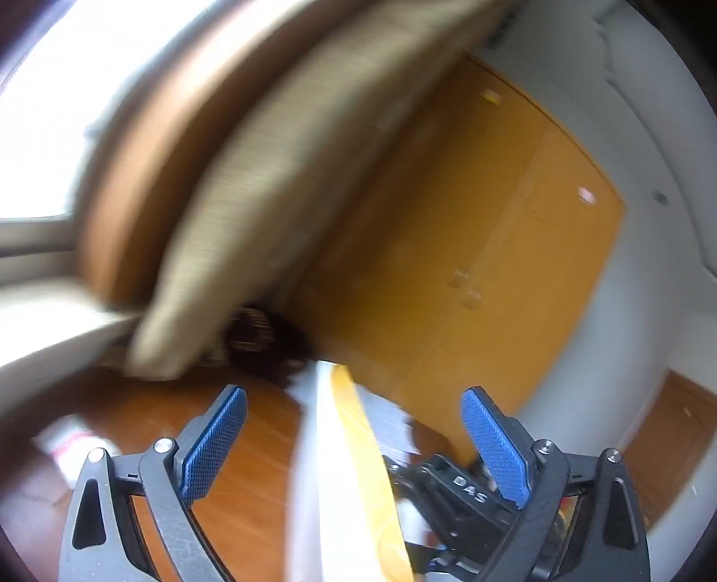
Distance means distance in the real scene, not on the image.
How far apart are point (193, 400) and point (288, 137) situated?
38.2cm

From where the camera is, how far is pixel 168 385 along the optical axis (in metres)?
0.331

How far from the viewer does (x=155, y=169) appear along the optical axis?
0.674 feet

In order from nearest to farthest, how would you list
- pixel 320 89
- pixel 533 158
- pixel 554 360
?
pixel 320 89 → pixel 533 158 → pixel 554 360

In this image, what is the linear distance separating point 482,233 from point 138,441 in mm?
849

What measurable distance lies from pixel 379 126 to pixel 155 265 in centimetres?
48.9

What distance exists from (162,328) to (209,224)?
0.449ft

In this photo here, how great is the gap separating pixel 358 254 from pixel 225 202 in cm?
47.5

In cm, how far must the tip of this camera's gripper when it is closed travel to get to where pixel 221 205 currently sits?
25.1

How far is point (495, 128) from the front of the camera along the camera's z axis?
622 mm

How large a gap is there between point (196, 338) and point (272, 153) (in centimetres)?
26.5

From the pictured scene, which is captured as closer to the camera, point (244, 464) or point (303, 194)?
point (244, 464)

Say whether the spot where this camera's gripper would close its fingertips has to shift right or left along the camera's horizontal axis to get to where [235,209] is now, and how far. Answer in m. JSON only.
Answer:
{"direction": "left", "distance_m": 0.132}

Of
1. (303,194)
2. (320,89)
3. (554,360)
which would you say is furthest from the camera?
(554,360)

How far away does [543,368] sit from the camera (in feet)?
2.458

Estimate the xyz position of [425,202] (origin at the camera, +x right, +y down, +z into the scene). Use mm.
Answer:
(193, -286, 684)

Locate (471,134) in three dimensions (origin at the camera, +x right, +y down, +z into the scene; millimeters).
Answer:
(346, -509, 636)

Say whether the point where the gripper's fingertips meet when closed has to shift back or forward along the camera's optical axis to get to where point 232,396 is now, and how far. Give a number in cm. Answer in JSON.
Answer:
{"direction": "back", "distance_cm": 3.6}

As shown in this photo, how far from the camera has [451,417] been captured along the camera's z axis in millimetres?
791

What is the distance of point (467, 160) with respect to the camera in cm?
65.2

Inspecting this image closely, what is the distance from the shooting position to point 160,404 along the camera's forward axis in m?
0.289

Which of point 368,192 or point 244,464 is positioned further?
point 368,192

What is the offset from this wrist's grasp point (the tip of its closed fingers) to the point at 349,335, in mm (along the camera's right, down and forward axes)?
(-10, 39, 625)

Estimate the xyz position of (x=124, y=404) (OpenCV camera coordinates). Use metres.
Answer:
(-0.289, 0.121, 0.242)

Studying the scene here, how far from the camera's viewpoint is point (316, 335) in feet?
2.488

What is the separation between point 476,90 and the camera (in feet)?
1.972

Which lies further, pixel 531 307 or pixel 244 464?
pixel 531 307
